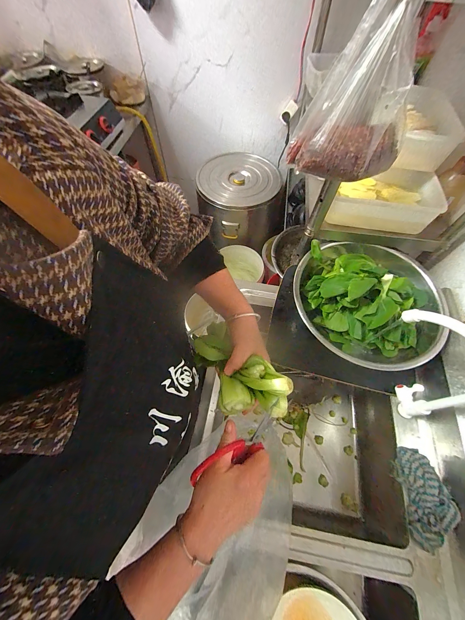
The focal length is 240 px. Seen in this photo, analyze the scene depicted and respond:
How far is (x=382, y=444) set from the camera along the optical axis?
714 millimetres

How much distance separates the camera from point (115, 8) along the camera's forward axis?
40.99 inches

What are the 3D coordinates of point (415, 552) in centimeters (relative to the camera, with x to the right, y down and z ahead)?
(36.8, 48.8, 48.6)

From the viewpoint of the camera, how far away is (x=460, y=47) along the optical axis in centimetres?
70.9

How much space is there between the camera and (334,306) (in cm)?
64.2

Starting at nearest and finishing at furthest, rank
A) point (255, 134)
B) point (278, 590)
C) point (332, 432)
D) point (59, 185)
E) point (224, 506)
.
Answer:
point (59, 185) < point (224, 506) < point (278, 590) < point (332, 432) < point (255, 134)

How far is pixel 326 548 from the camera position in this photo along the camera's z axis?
1.569 ft

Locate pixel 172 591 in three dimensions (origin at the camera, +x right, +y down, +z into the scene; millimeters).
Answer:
(-62, 292, 250)

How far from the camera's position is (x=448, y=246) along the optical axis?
25.20 inches

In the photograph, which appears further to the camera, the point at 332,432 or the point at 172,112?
the point at 172,112

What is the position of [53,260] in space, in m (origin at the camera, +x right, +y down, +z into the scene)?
(-0.107, -0.030, 0.145)

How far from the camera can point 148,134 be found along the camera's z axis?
4.187 ft

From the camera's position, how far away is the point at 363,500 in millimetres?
660

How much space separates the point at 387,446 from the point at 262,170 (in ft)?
4.691

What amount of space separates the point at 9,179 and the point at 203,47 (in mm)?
1506

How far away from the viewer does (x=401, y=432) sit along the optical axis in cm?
59.9

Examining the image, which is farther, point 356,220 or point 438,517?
point 356,220

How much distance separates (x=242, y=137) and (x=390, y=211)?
1.126 m

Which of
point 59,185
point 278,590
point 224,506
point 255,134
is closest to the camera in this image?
point 59,185

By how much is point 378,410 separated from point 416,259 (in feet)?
1.529

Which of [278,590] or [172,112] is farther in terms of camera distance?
[172,112]

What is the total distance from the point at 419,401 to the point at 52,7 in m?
2.044

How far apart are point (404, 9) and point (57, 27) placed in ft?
5.202
